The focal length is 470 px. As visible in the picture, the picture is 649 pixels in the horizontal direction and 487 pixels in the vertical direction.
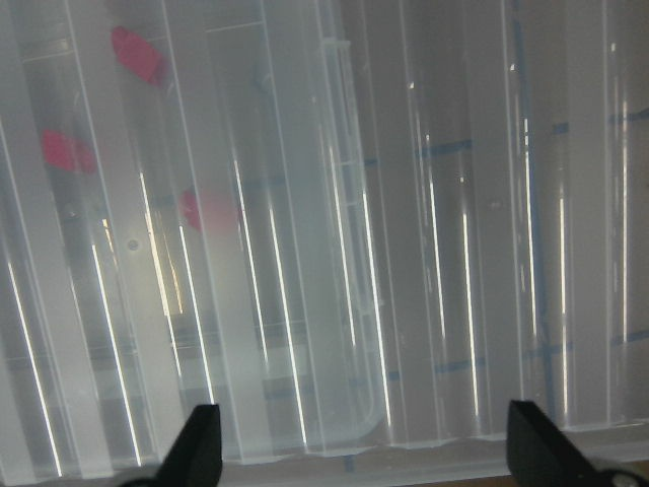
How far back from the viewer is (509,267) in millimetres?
506

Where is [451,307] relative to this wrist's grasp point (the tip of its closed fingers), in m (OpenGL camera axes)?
(0.122, -0.014, -0.356)

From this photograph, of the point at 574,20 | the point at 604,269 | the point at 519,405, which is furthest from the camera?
the point at 604,269

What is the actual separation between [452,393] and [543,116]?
12.43 inches

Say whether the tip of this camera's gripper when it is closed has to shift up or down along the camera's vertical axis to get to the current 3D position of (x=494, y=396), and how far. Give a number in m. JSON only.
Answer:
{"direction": "down", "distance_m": 0.118}

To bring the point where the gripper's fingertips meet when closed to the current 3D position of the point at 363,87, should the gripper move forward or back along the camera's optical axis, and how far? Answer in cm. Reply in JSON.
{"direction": "forward", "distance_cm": 31.2}

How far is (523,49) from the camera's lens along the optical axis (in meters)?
0.46

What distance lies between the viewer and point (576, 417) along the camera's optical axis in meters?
0.54

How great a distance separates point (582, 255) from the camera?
0.50 m

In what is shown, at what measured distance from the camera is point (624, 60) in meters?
0.46

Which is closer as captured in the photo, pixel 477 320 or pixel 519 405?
pixel 519 405

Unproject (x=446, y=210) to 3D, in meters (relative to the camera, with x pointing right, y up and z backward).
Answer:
(0.123, 0.032, -0.495)

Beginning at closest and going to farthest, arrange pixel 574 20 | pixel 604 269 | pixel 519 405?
pixel 519 405 → pixel 574 20 → pixel 604 269

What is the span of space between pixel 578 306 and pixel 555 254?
0.07m

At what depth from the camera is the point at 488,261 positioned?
0.51 metres

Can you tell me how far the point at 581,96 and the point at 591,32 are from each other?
0.06 metres

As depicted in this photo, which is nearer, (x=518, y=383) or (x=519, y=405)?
(x=519, y=405)

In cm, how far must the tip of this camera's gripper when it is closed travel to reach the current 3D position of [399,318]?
36.5

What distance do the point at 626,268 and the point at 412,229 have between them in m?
0.24

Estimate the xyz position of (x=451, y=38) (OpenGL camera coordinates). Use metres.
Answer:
(0.120, 0.200, -0.462)

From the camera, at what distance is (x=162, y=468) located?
0.11 meters

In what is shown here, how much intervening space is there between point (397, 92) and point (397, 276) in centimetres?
19.1

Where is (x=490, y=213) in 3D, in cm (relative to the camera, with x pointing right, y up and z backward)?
(16.9, 2.8, -49.5)

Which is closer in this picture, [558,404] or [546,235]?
[546,235]

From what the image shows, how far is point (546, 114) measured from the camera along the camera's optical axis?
47.5 centimetres

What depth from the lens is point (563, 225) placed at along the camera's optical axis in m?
0.50

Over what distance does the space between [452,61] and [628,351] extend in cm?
37.5
